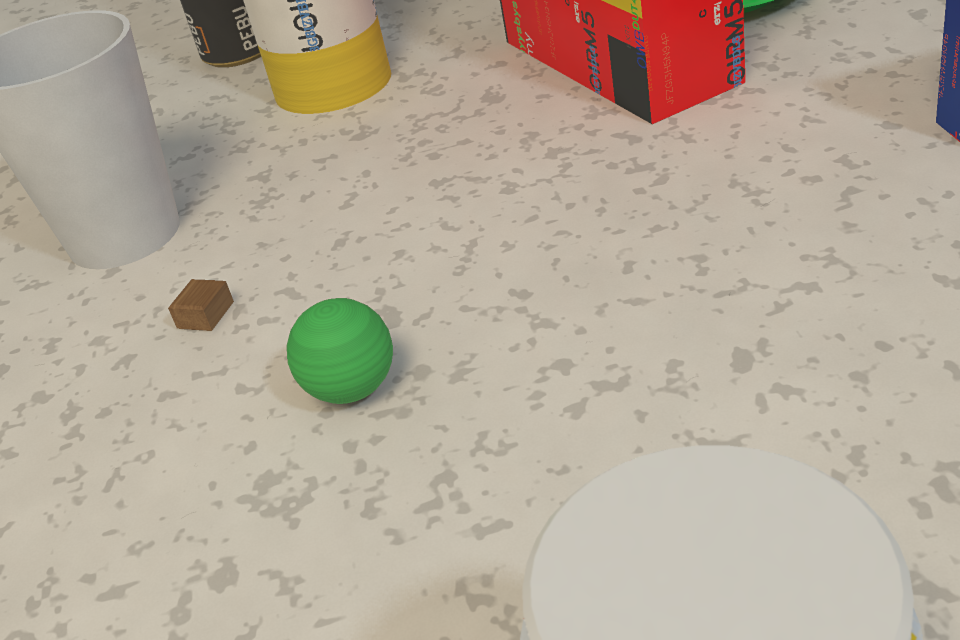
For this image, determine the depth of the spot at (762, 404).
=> 16.2 in
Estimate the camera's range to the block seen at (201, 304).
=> 19.9 in
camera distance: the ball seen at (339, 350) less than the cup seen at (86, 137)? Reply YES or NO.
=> YES
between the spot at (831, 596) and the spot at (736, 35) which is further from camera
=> the spot at (736, 35)
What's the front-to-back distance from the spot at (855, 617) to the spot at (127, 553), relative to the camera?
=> 7.9 in
